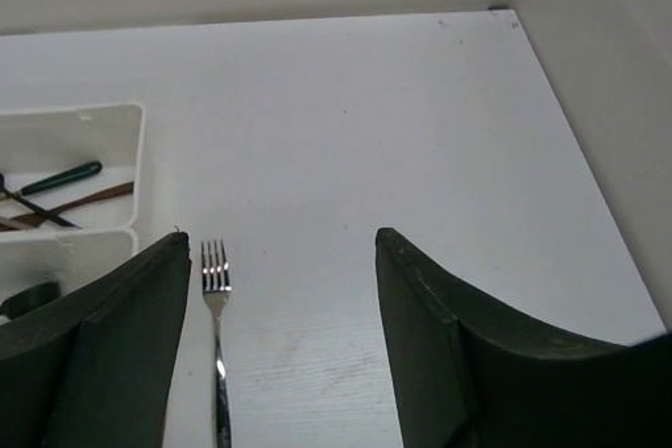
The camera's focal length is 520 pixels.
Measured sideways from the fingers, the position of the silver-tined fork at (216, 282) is 73 mm left.
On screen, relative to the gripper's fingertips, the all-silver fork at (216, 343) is lower.
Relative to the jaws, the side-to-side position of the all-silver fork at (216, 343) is 69 mm left.
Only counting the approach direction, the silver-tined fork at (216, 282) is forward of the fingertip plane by 158 mm.
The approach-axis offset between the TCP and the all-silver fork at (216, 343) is 101 mm.
